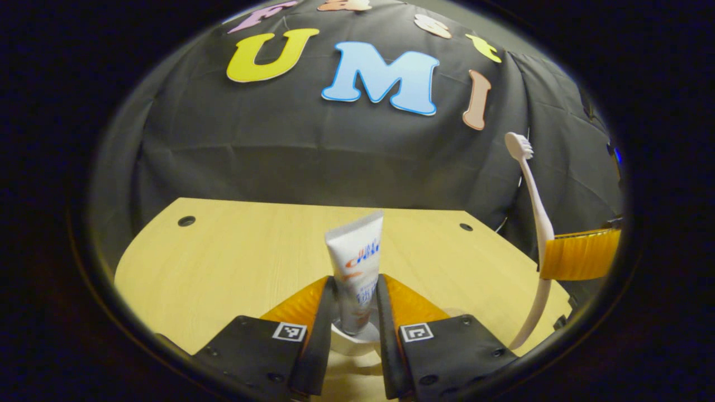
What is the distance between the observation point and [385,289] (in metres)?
0.110

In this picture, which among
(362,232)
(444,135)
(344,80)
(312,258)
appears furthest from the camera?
(444,135)

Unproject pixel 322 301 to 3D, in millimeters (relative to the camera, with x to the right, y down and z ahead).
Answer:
(-22, 68, 96)

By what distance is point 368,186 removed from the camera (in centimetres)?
59.3

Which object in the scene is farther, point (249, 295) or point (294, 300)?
point (249, 295)

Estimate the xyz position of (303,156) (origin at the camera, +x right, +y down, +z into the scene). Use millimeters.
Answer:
(-169, -177, 518)

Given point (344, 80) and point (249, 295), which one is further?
point (344, 80)

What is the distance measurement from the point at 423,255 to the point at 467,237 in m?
0.241

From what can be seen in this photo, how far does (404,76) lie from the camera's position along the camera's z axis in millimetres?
436

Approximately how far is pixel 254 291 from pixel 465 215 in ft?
2.684

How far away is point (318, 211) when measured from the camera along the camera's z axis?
0.534 meters

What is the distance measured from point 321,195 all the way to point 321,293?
0.496m

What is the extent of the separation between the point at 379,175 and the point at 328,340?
56.1cm

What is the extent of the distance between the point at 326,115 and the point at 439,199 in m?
0.552

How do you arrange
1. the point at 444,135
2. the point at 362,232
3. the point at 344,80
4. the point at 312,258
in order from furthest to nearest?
the point at 444,135 → the point at 344,80 → the point at 312,258 → the point at 362,232

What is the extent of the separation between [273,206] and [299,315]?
1.640 feet

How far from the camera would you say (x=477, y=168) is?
63.4cm

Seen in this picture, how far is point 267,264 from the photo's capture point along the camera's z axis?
0.288 metres

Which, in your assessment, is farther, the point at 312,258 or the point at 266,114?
the point at 266,114

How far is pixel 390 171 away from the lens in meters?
0.584

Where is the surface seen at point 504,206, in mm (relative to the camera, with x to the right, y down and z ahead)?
(796, -2, 727)

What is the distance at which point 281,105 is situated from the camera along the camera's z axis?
43.4 centimetres

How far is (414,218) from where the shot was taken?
59.2 centimetres
